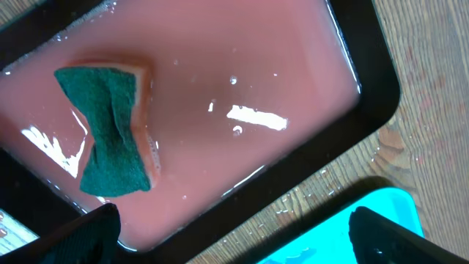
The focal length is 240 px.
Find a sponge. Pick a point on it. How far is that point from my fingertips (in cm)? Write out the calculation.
Where the fingertips would meet: at (232, 216), depth ≈ 9.5 cm
Sponge: at (106, 89), depth ≈ 14.9 cm
Ahead = object depth - fingertip depth = 14.9 - 9.5 = 5.4 cm
Right of the fingertips ≈ -8.0 cm
Down from the fingertips ≈ -6.1 cm
Straight-line distance = √(ahead² + right² + down²) = √(5.4² + (-8.0)² + (-6.1)²) = 11.4 cm
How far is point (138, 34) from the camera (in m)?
0.163
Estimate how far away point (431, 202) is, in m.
0.291
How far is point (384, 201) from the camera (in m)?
0.263
